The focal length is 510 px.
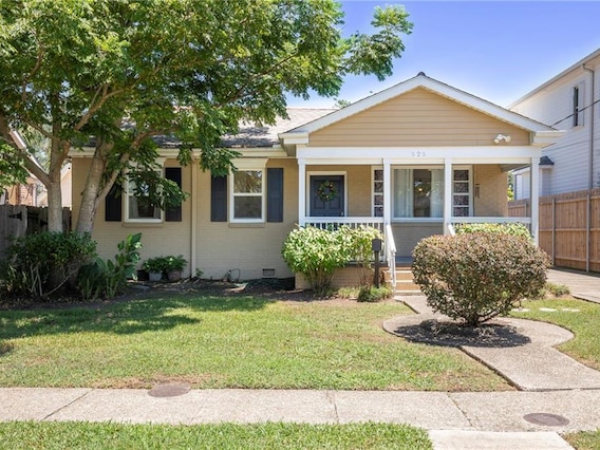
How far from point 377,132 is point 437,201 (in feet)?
11.3

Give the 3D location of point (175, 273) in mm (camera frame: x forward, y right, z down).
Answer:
(13441, -3237, 1253)

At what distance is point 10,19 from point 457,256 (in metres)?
7.63

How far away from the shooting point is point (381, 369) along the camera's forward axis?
18.0ft

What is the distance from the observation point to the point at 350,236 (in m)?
11.4

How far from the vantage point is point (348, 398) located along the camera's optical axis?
4.59m

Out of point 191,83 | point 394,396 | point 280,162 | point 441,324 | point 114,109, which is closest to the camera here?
point 394,396

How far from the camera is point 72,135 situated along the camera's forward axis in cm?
1009

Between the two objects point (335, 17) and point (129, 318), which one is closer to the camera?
point (129, 318)

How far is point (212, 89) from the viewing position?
11.4 m

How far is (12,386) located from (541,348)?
19.7ft

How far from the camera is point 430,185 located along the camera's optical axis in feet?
48.1

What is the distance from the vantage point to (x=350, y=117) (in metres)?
12.3

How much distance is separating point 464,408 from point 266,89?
357 inches

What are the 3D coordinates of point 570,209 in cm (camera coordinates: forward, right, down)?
(1612, 853, -48)

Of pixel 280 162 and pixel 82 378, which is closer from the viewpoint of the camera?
pixel 82 378

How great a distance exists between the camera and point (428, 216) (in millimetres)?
14588

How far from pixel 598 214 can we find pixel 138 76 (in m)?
12.8

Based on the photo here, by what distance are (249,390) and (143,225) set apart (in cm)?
974

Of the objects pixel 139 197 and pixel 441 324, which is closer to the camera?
pixel 441 324

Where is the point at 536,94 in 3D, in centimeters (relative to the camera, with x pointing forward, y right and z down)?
(2187, 1008, -557)

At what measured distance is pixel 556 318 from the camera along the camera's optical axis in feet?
27.0

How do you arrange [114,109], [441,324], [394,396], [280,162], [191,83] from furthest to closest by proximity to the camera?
[280,162], [191,83], [114,109], [441,324], [394,396]
